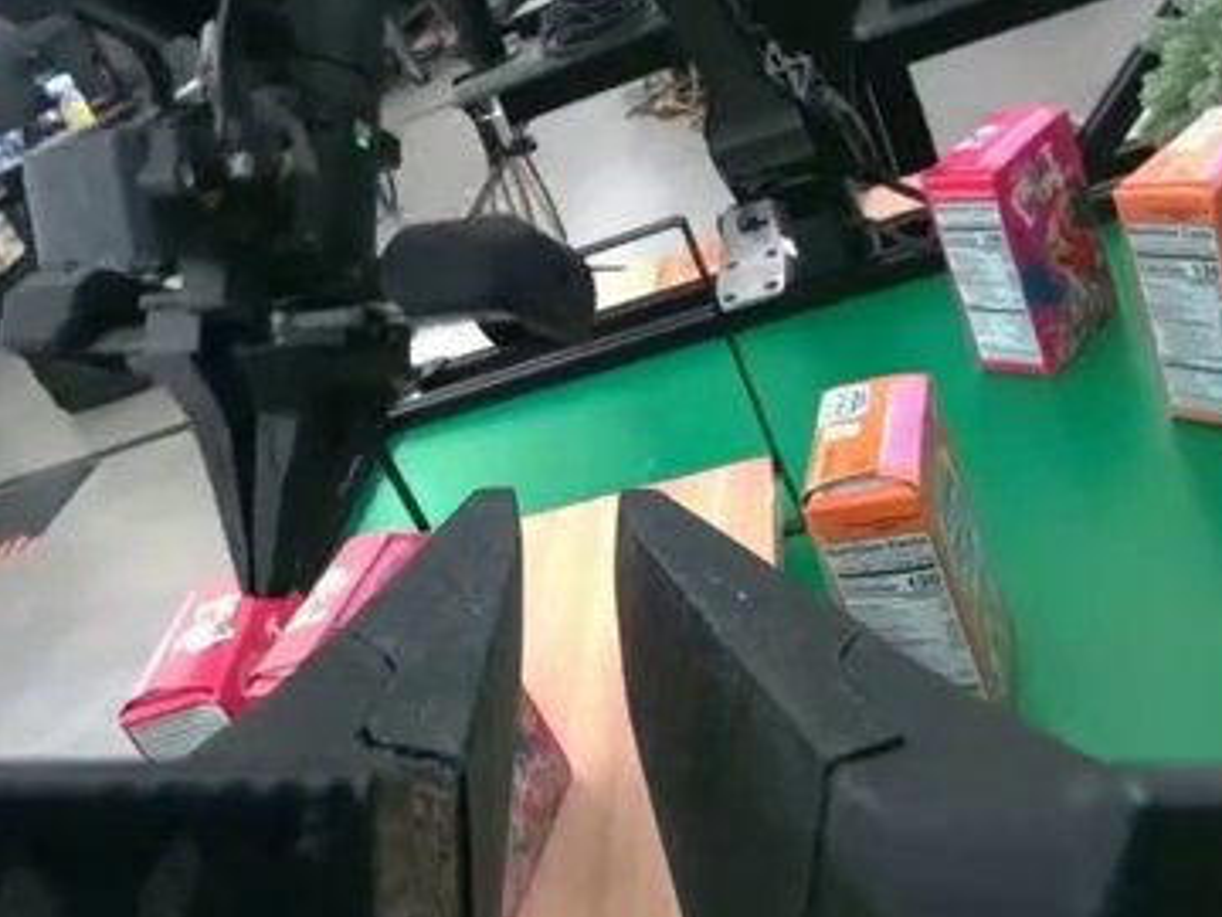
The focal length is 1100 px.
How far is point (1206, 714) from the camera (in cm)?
37.9
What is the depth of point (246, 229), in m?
0.291
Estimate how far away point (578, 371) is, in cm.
82.8
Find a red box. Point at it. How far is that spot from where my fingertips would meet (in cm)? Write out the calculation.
Where the fingertips would meet: at (570, 536), depth ≈ 11.0 cm
Red box: at (1006, 181), depth ≈ 54.1 cm
Forward = object depth − fingertip depth = 54.1 − 11.0 = 43.1 cm
Right of the fingertips ≈ 25.6 cm
Down from the fingertips ≈ -9.9 cm
Straight-line distance = √(forward² + right² + down²) = √(43.1² + 25.6² + (-9.9)²) = 51.1 cm
